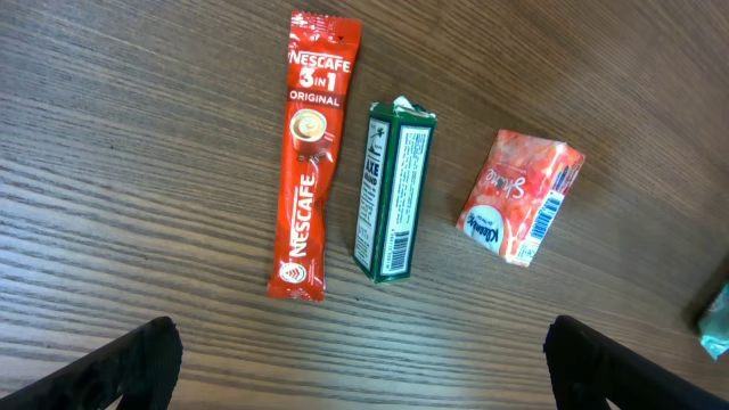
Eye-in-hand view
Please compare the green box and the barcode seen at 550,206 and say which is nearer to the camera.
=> The green box.
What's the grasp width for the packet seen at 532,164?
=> 5.3 cm.
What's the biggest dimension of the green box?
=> 10.0 cm.
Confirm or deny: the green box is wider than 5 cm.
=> No.
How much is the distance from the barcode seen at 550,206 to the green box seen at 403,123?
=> 10.2 cm.
